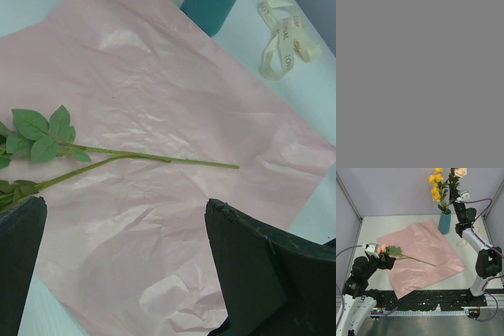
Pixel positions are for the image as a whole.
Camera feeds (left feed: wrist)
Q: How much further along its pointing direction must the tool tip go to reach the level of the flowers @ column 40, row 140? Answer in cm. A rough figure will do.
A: Around 18 centimetres forward.
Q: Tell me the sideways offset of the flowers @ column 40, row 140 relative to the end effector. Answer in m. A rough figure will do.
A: Estimate: 0.11 metres left.
